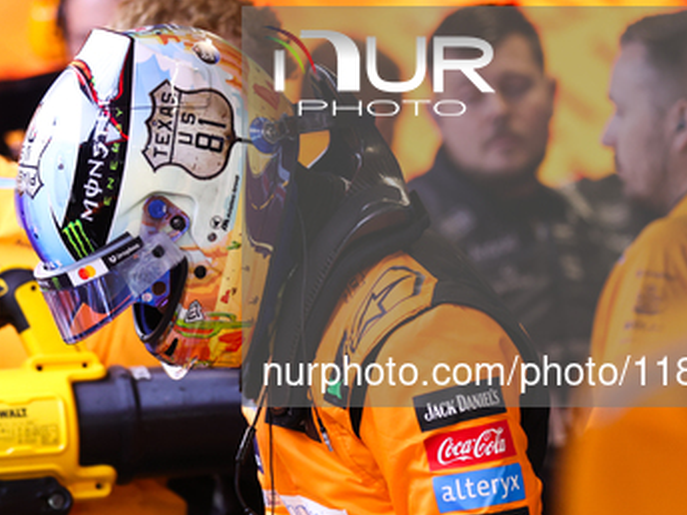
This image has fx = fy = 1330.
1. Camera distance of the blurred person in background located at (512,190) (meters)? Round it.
1.77 m
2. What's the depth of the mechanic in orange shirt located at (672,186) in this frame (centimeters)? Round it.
169 cm
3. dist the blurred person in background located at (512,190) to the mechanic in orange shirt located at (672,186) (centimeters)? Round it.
20 cm
